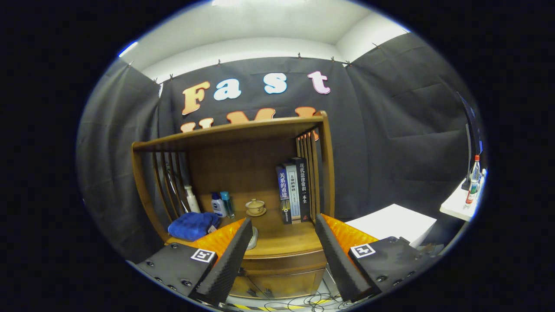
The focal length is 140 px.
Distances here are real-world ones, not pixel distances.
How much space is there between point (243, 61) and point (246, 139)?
1.115m

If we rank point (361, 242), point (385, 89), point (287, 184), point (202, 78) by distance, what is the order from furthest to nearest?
1. point (202, 78)
2. point (385, 89)
3. point (287, 184)
4. point (361, 242)

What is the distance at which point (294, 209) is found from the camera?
1.647ft

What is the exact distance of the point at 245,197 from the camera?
0.685 metres

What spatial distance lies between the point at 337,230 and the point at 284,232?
0.420 meters

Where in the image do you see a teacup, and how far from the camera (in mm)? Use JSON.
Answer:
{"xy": [255, 206], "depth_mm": 595}

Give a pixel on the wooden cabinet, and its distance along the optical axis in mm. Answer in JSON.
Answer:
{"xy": [243, 182], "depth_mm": 679}

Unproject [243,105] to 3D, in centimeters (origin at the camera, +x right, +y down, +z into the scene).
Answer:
(-29.9, -51.0, 101.3)

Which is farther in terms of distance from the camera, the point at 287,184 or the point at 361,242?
the point at 287,184

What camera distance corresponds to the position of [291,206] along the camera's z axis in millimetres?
501

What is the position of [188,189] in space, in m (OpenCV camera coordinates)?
(-0.436, 0.149, 0.548)

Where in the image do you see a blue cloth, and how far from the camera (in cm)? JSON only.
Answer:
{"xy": [193, 225], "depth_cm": 39.6}

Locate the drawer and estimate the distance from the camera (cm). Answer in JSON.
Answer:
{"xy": [284, 263], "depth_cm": 32.1}

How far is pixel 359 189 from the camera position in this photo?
112.7 centimetres

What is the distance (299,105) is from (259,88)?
38.1 centimetres

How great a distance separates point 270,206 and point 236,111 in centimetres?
83.3

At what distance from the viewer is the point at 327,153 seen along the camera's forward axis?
31.9 centimetres

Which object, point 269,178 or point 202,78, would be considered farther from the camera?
point 202,78

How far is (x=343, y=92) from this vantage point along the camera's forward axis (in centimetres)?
112.2

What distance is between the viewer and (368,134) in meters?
1.109

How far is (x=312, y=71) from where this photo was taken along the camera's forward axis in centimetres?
109.9
